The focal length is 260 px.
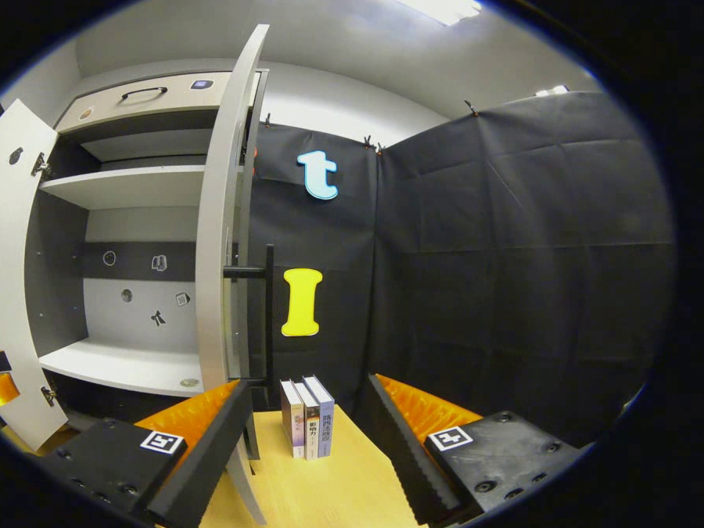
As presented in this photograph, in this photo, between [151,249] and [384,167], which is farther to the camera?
[384,167]

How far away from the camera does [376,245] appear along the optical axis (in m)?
1.214

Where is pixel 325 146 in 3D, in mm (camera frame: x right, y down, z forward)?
(-104, -656, 1104)

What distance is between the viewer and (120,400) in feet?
1.188

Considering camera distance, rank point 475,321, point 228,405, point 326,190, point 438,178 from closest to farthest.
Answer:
point 228,405
point 475,321
point 438,178
point 326,190

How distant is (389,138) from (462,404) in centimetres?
157.3

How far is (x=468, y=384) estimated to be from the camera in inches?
28.03

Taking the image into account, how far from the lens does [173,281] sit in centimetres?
51.2

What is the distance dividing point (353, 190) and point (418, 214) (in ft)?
1.119

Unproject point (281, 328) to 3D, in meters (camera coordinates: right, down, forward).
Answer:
(-0.284, 0.301, 0.965)

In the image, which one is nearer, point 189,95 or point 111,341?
point 189,95

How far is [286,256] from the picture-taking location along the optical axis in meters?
0.992

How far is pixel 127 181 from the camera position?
12.15 inches

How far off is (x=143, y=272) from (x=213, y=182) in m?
0.574

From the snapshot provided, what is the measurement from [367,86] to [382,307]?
1.705 meters

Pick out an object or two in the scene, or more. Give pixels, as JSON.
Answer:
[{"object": "wooden table", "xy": [326, 489]}]

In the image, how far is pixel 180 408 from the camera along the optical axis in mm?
80

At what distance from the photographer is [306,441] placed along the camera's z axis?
46.9 centimetres
